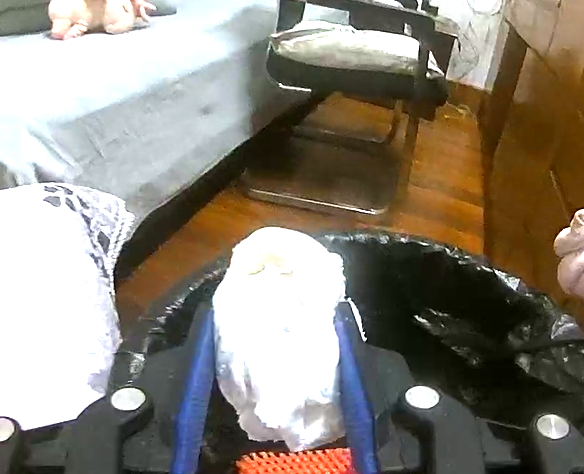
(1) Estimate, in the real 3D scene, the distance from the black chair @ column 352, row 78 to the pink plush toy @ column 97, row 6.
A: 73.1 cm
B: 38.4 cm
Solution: A
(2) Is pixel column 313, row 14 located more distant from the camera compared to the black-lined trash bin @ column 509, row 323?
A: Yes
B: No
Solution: A
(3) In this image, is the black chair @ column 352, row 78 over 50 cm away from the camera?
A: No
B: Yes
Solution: B
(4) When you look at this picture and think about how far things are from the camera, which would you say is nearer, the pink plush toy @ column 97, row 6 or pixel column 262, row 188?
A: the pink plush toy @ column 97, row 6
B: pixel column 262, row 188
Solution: A
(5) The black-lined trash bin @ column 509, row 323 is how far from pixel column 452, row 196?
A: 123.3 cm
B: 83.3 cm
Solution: A
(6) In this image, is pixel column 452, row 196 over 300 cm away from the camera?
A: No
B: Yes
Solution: A
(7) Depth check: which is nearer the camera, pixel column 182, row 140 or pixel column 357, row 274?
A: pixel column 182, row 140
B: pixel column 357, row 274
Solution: B
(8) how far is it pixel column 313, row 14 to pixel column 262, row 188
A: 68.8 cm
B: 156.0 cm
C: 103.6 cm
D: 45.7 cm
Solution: A
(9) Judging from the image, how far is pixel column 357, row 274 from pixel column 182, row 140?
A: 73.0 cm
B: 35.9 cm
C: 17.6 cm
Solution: A
